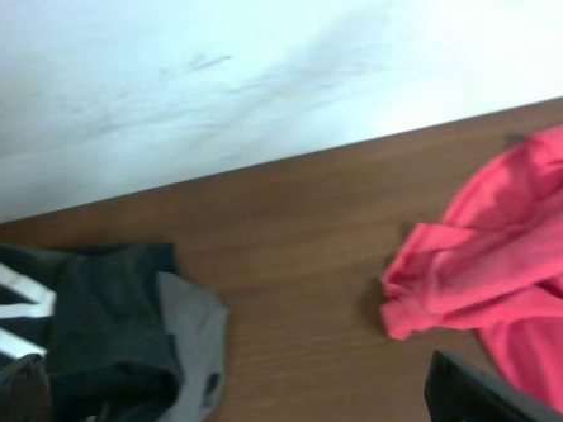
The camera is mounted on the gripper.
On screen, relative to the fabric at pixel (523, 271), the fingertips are lower.
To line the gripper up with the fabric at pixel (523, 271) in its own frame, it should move 25.3cm to the right and 12.3cm down.
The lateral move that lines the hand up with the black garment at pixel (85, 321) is 12.8cm to the left.
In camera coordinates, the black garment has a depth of 33.9cm.
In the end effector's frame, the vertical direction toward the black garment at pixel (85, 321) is down.
